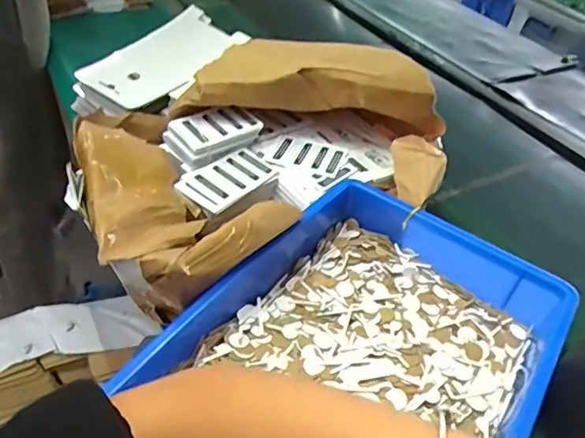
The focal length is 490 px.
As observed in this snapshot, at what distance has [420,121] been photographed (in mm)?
677

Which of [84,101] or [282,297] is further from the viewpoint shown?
[84,101]

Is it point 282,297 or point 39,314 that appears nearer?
point 282,297

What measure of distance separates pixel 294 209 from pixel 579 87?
35.39 inches

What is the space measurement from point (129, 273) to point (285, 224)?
16.3cm

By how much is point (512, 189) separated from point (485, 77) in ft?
1.385

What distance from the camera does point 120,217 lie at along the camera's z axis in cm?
49.3

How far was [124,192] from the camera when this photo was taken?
51.0cm

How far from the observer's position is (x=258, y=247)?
19.87 inches

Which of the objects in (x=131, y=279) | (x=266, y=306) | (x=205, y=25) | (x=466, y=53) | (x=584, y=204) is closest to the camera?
(x=131, y=279)

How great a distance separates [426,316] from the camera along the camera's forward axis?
0.537 m

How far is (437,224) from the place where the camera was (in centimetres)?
58.3

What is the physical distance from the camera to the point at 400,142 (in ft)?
2.093

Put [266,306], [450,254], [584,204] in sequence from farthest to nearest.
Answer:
[584,204] → [450,254] → [266,306]

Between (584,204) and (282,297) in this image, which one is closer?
(282,297)

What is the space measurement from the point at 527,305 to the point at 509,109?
0.557 m

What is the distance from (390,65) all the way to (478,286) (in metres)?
0.322

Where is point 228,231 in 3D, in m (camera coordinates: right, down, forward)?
(-0.062, 0.013, 0.481)

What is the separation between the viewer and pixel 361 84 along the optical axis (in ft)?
2.020

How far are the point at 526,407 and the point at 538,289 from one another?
0.162 m

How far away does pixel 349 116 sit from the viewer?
2.632 ft

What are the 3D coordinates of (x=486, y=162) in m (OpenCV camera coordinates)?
(0.315, -0.092, 0.806)

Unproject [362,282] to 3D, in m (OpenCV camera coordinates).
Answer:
(0.080, 0.073, 0.570)
